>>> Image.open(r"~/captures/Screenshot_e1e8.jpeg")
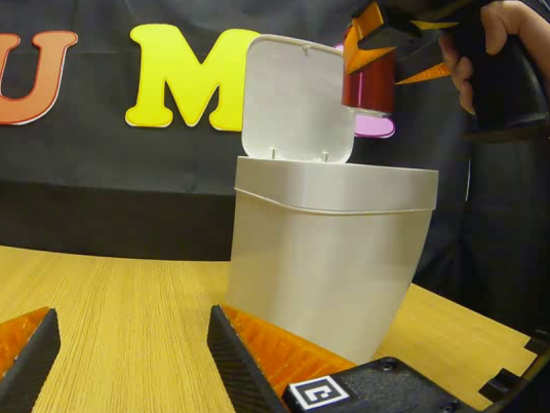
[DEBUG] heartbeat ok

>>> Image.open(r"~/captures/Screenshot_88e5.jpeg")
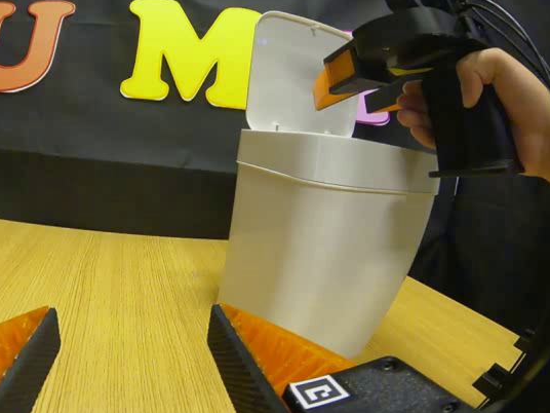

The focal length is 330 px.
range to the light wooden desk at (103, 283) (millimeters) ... 405
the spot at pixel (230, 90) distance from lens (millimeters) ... 695
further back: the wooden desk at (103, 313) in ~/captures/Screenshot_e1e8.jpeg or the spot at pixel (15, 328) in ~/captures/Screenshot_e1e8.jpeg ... wooden desk at (103, 313) in ~/captures/Screenshot_e1e8.jpeg
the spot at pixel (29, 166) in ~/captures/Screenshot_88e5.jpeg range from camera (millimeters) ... 521
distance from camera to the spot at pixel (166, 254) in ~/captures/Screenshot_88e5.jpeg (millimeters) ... 567
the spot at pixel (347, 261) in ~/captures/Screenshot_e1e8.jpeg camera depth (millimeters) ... 278
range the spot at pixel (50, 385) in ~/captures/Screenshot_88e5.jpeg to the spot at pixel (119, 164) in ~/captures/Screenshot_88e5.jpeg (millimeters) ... 512
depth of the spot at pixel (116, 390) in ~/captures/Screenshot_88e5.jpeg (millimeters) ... 229
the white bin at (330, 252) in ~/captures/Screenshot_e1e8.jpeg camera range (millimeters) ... 270
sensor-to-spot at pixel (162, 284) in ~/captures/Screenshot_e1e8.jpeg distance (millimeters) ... 533
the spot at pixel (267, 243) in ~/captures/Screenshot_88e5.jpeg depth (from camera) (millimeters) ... 309
